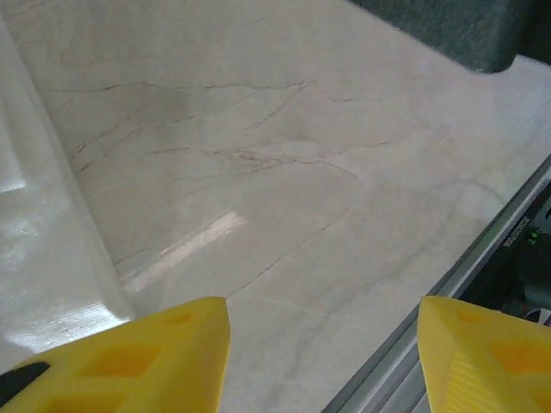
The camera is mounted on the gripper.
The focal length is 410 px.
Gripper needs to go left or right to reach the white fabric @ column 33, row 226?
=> left
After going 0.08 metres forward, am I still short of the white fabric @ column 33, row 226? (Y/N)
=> N
